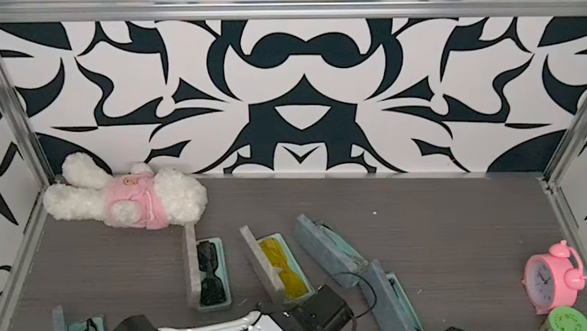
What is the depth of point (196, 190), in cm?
108.9
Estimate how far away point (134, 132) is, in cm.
117.5
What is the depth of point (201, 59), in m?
1.04
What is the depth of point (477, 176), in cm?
126.8
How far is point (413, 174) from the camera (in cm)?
126.1
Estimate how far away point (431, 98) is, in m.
1.12
